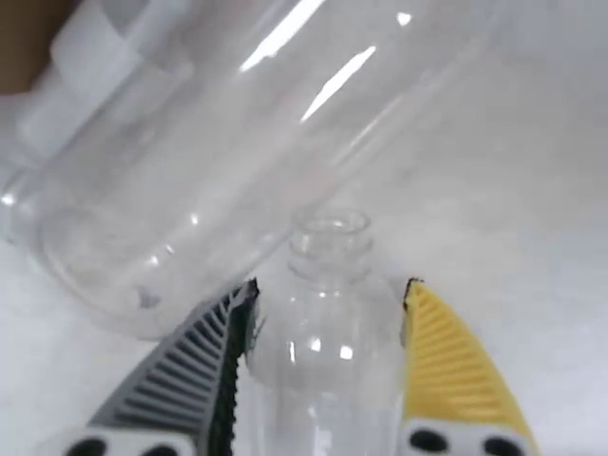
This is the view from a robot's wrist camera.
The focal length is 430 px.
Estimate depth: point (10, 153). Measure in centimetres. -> 12.3 centimetres, roughly.
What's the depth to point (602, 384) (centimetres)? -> 13.5 centimetres from the camera.
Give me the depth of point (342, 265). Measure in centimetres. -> 11.8 centimetres or so.
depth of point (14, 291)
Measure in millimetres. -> Maybe 140 millimetres.
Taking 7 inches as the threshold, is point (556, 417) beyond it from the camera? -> no
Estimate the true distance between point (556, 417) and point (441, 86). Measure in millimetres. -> I'd say 113 millimetres.
